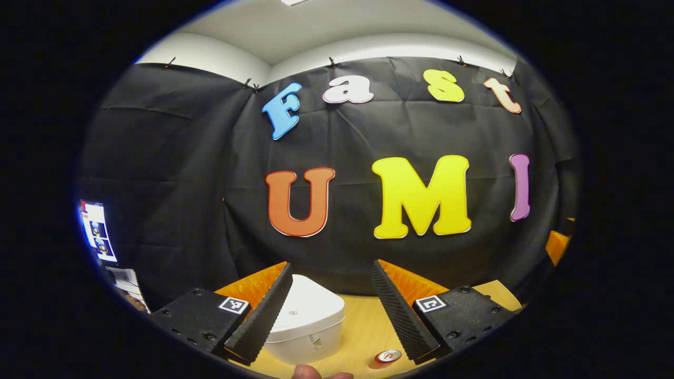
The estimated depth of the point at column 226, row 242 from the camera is 0.679 m.
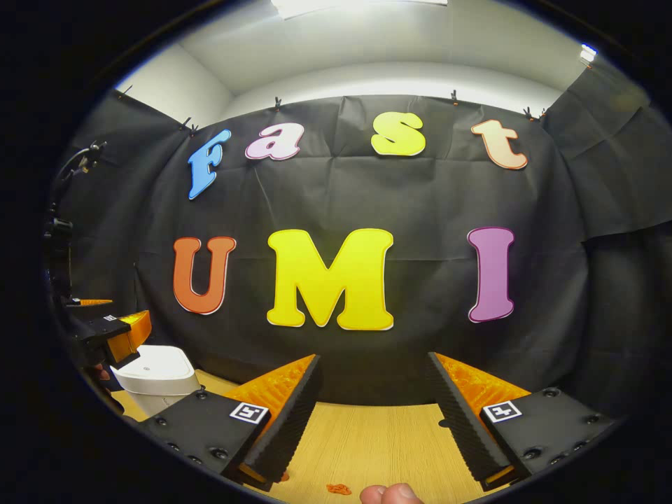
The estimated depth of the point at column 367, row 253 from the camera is 0.583 m.
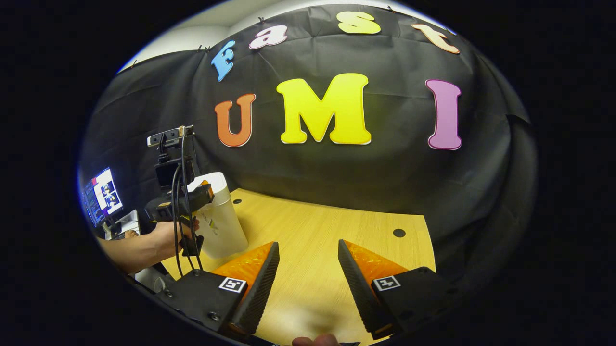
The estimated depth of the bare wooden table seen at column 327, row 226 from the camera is 0.606 m.
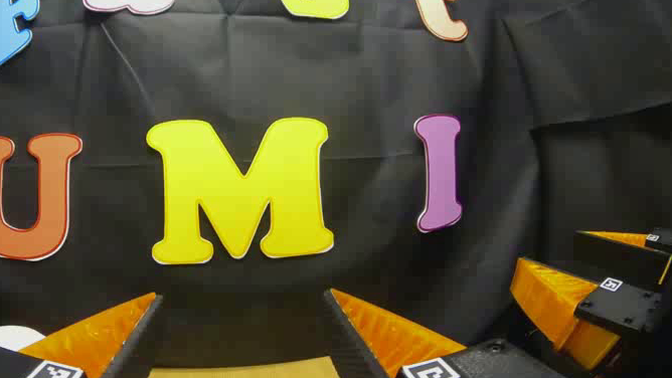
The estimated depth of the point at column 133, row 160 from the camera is 0.492 m.
